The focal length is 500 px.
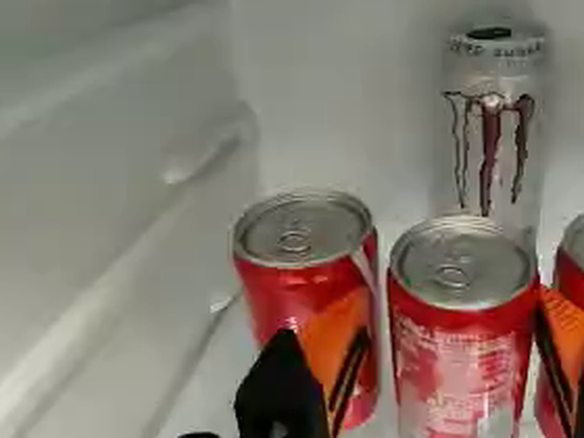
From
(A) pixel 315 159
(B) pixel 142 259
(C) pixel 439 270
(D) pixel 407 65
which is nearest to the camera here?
(C) pixel 439 270

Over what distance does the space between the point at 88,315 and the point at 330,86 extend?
0.184 m

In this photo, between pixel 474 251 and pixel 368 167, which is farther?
pixel 368 167

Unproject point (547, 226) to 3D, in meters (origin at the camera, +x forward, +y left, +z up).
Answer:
(0.316, -0.175, -0.005)

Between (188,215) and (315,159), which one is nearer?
(188,215)

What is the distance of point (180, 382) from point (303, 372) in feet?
0.557

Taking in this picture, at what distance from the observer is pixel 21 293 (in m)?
0.201

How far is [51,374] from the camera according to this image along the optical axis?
0.690 feet

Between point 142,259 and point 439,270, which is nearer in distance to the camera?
point 439,270

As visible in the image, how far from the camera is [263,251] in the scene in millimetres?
195

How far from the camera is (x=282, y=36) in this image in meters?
0.319

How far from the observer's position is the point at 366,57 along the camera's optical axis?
30.6 centimetres

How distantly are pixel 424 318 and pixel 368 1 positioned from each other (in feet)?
0.672

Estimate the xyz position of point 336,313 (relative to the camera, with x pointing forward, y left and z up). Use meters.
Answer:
(0.174, -0.015, -0.033)

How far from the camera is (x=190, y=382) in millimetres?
295

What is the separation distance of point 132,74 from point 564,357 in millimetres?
213

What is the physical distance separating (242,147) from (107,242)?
5.00 inches

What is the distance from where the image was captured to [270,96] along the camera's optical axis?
13.36 inches

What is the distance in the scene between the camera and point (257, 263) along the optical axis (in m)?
0.189

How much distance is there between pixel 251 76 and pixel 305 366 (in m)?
0.238

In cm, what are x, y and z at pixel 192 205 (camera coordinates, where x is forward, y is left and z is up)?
(29.5, 4.9, 0.7)

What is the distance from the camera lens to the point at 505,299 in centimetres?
15.5

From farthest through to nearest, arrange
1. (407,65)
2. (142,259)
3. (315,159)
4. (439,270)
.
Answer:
1. (315,159)
2. (407,65)
3. (142,259)
4. (439,270)
